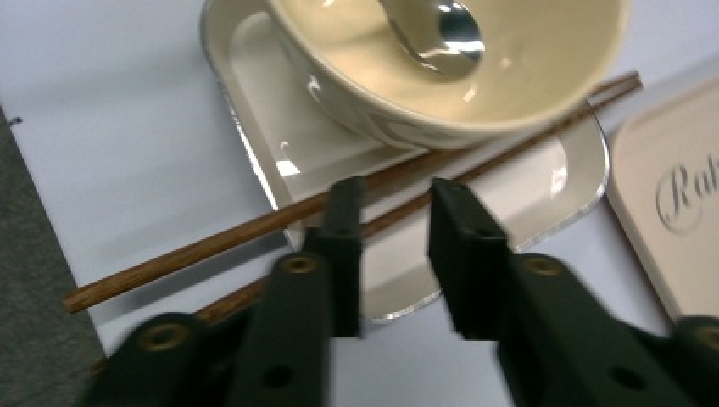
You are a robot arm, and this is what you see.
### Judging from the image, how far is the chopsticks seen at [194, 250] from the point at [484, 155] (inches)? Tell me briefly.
~5.2 in

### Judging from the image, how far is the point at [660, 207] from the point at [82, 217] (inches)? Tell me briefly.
~10.5 in

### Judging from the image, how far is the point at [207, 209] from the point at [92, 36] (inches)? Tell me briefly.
~3.4 in

